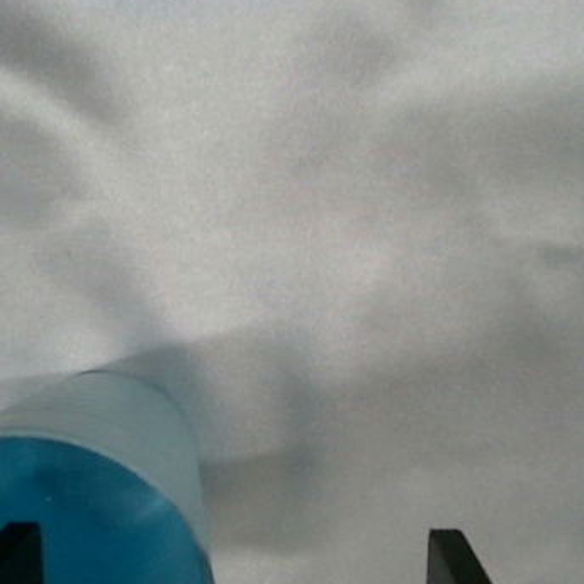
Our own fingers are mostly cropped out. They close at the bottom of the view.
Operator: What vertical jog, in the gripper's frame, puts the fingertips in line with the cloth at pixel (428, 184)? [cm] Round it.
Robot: Up 10 cm.
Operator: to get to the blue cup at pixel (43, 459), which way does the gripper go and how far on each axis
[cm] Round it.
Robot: Left 6 cm, up 1 cm, forward 5 cm.
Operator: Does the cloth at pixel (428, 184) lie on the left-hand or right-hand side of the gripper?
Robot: Right.
